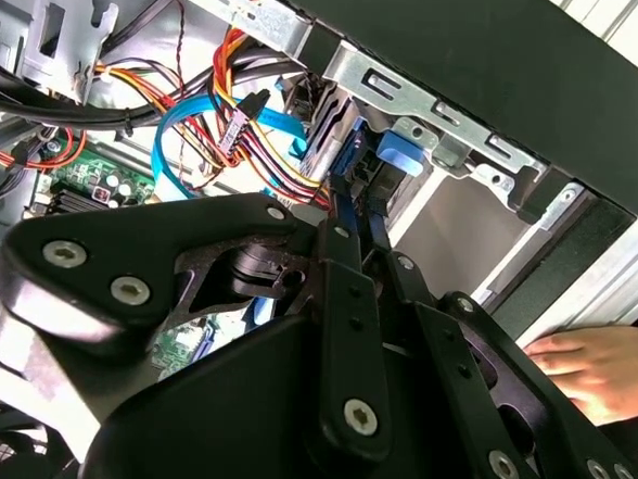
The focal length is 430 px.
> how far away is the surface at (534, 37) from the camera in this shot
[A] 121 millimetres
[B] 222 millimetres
A
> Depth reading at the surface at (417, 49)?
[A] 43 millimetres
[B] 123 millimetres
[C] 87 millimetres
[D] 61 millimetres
B
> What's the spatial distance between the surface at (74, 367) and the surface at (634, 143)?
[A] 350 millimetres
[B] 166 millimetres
B
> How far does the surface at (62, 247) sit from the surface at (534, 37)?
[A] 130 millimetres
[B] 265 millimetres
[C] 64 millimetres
A
